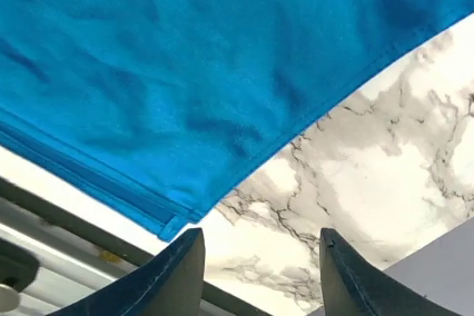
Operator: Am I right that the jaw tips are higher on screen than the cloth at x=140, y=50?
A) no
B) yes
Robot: A
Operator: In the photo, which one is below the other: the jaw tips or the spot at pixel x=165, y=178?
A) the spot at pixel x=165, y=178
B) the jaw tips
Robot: B
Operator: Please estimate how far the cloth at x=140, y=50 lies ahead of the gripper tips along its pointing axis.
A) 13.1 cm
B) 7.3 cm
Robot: B
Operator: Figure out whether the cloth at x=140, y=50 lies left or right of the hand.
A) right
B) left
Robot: B
